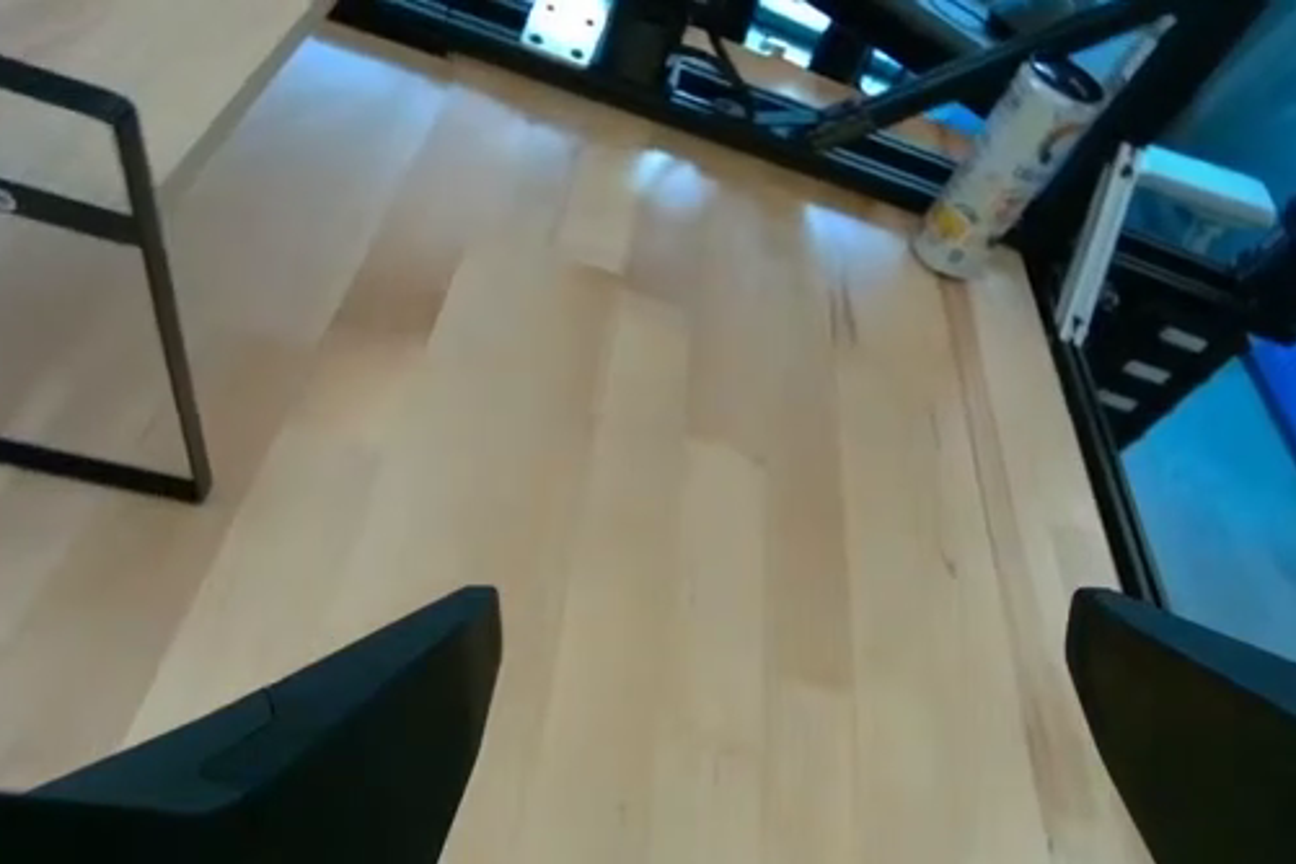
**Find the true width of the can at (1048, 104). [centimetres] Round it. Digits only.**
5

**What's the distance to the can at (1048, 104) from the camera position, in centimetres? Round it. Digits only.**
53

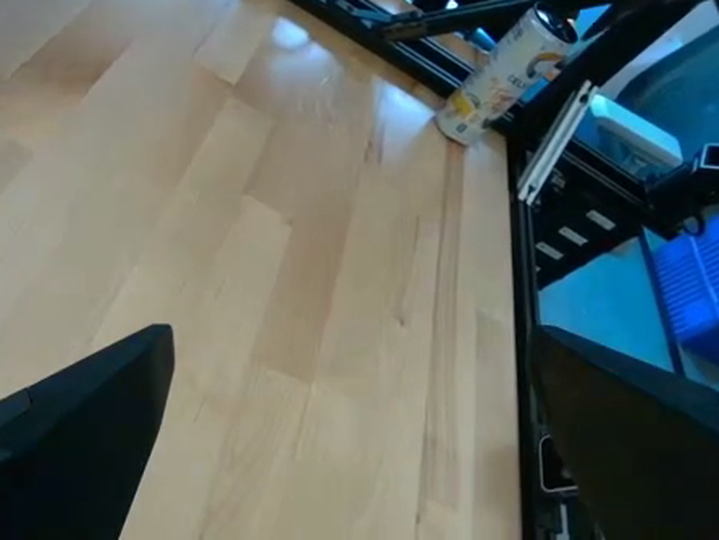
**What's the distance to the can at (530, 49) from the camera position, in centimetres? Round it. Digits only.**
50

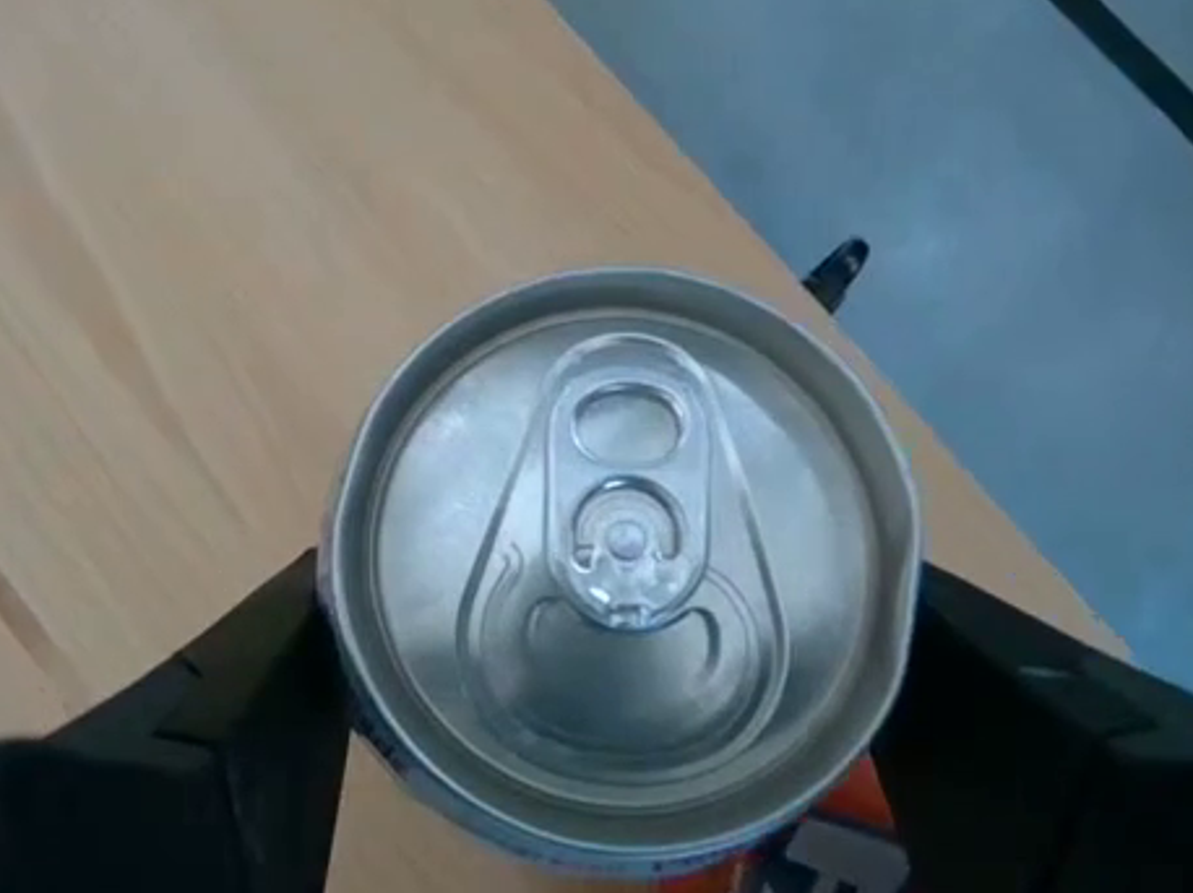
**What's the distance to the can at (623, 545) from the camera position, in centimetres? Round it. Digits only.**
8

